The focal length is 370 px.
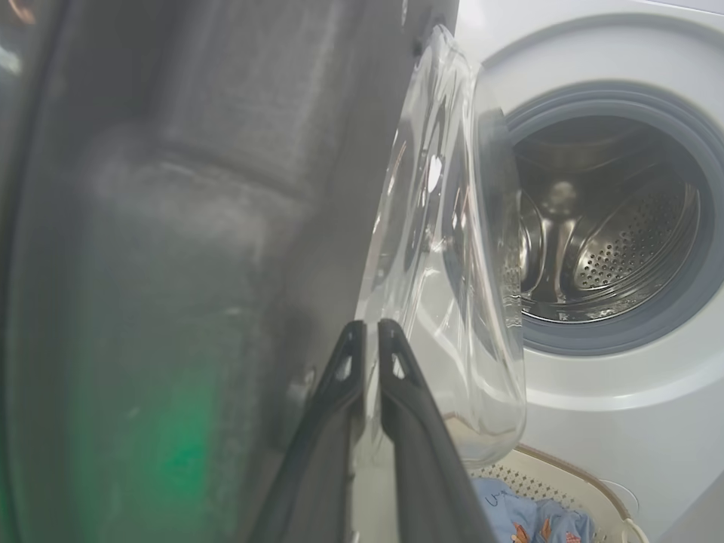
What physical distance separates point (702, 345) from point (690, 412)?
0.299 ft

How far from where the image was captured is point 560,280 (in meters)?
0.763

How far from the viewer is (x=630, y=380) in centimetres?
47.4

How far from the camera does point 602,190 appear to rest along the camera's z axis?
2.301 feet

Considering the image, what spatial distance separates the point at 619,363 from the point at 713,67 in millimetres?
355

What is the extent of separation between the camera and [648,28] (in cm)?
35.4

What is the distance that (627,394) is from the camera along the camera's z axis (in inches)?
18.79

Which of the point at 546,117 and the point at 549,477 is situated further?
the point at 549,477

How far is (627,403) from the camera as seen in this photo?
47.2 cm

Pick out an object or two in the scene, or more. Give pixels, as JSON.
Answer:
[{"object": "door", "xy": [163, 264]}]

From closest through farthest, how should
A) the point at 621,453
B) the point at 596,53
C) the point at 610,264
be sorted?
the point at 596,53 < the point at 621,453 < the point at 610,264

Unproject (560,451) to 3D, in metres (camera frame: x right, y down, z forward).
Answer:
(0.301, 0.273, 0.531)

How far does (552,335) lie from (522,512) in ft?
0.825

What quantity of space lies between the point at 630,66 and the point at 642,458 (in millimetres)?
508

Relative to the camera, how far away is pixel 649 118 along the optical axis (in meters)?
0.383

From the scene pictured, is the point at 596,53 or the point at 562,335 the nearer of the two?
the point at 596,53

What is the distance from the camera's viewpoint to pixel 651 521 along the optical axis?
0.509m

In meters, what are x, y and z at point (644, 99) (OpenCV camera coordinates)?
(0.301, -0.184, 0.380)
